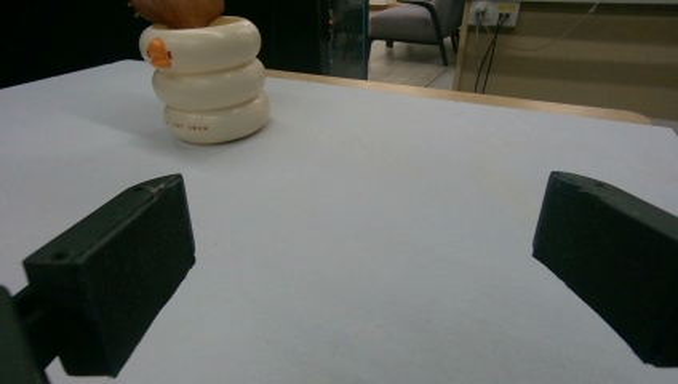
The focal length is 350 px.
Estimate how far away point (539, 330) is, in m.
0.15
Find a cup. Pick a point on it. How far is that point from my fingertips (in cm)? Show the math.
Where the fingertips would meet: at (365, 212), depth ≈ 11.2 cm
Cup: at (210, 79), depth ≈ 29.2 cm
Ahead = object depth − fingertip depth = 29.2 − 11.2 = 18.0 cm
Right of the fingertips ≈ -11.7 cm
Down from the fingertips ≈ -10.2 cm
Total distance = √(ahead² + right² + down²) = √(18.0² + (-11.7)² + (-10.2)²) = 23.8 cm
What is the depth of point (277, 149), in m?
0.32
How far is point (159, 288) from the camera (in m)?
0.07
